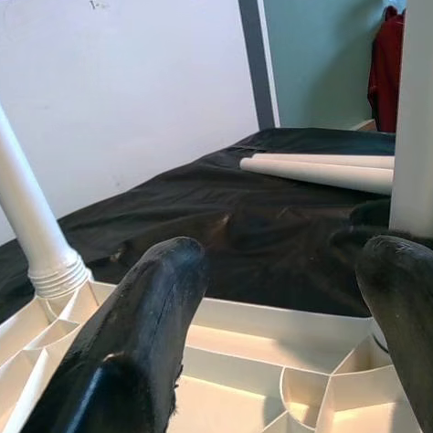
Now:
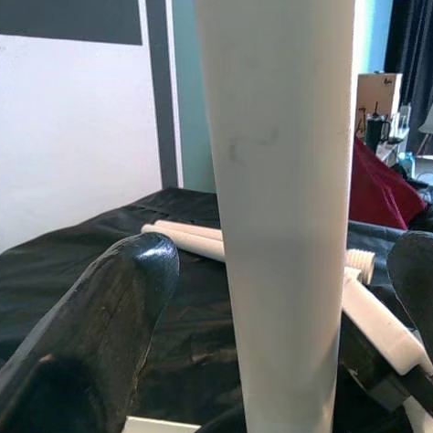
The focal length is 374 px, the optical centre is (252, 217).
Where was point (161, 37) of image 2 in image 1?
out of view
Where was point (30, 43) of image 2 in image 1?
out of view
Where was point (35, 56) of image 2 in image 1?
[133, 8]
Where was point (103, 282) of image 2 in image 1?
on the gripper
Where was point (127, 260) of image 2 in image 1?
on the gripper
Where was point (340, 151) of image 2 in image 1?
moved
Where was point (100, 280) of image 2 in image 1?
on the gripper
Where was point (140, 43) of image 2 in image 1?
out of view
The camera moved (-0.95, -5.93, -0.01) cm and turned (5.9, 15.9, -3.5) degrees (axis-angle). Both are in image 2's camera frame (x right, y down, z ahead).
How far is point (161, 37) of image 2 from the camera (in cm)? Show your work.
In image 1: out of view, so can't triangulate
Depth ~ 90.7 cm
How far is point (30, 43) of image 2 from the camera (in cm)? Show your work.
In image 1: out of view, so can't triangulate
Depth ~ 63.3 cm
